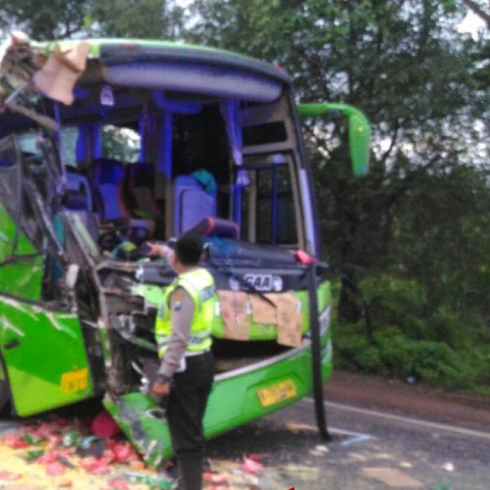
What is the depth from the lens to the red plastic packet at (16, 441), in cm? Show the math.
Edges: (2, 438), (32, 443)
Physical size across the line of sight ≈ 24.2 cm
Apparent size = √((32 − 2)² + (443 − 438)²) = 30 px
Focal length ≈ 840 px
Distance from the camera = focal length × physical size ÷ apparent size = 840 × 24.2 ÷ 30 = 677.6 cm
